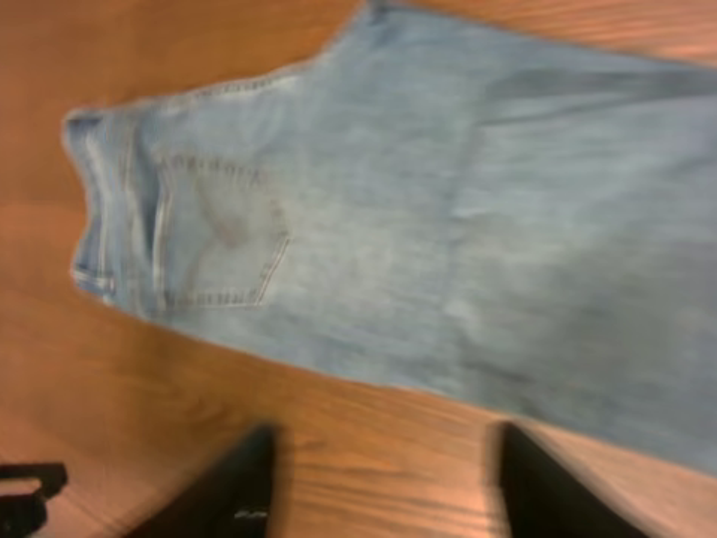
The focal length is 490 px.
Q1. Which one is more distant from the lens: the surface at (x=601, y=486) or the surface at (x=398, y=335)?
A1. The surface at (x=398, y=335).

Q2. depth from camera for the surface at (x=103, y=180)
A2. 526 mm.

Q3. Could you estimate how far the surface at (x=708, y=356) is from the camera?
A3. 243 mm.

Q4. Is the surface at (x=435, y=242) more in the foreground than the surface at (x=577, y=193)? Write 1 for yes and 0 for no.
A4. 0

